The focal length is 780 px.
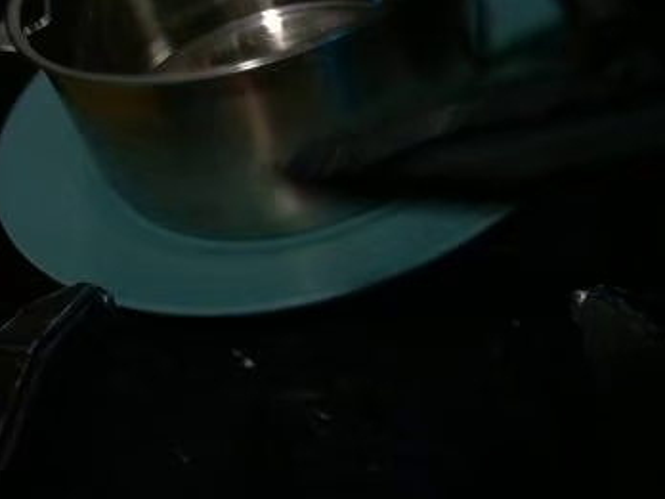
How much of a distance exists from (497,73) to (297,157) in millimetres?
83

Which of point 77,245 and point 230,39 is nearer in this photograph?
point 77,245

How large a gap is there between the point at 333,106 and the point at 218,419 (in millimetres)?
88

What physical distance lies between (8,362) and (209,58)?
9.25 inches

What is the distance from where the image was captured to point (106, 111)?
0.686ft

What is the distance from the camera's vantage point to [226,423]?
0.208 meters

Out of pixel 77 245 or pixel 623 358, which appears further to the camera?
pixel 77 245

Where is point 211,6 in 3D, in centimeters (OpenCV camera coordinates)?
(-4.8, -9.6, 30.2)

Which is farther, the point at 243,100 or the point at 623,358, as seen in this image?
the point at 243,100

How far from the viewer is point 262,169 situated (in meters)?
0.213

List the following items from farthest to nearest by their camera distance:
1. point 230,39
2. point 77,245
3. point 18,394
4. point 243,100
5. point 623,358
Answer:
point 230,39
point 77,245
point 243,100
point 623,358
point 18,394

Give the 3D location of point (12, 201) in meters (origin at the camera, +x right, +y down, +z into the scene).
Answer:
(-0.110, -0.017, 0.263)

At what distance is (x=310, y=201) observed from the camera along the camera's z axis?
8.77 inches

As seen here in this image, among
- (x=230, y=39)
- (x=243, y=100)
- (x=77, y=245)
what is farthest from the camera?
(x=230, y=39)

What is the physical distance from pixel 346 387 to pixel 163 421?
0.051 metres

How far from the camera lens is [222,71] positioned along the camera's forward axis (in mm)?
190

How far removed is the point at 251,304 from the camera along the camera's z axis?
0.705 feet

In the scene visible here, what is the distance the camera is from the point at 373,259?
21.6 centimetres

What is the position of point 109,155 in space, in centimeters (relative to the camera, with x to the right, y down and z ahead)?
(-6.6, -2.8, 22.9)

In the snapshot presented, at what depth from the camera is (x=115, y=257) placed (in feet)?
0.783

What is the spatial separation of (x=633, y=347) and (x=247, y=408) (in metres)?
0.133

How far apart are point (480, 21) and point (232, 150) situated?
114 mm

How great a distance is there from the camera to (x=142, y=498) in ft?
0.654
